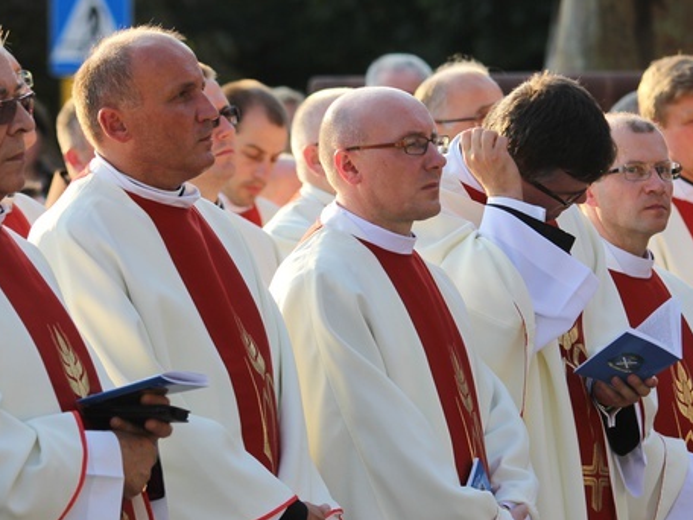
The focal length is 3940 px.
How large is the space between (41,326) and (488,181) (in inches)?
117

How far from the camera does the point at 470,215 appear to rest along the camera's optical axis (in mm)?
13194

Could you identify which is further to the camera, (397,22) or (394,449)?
(397,22)

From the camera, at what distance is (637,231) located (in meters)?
13.0

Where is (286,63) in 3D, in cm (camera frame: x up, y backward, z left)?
(270, -5411, 82)

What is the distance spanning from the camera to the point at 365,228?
11305mm

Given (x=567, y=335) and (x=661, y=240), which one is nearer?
(x=567, y=335)

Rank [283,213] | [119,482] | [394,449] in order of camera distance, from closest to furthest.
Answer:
[119,482] < [394,449] < [283,213]

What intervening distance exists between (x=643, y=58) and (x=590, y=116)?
45.8ft

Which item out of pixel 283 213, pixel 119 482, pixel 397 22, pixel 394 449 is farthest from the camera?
pixel 397 22

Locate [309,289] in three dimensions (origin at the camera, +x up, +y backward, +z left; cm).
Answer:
(-8, -1096, 10)

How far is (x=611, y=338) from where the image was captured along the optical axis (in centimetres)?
1244

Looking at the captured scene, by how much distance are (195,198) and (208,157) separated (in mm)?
347

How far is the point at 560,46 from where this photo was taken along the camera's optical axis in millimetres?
26701

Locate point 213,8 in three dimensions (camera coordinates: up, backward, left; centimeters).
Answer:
(344, -5389, 182)

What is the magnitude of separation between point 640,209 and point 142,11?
38.8 meters

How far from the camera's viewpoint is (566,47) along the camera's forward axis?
26.5 metres

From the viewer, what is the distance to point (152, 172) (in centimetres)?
1039

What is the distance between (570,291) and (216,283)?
5.44 ft

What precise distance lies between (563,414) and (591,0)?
46.2 ft

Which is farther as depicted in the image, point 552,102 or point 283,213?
point 283,213

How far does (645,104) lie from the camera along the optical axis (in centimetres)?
1614

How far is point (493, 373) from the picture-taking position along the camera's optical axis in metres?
11.8
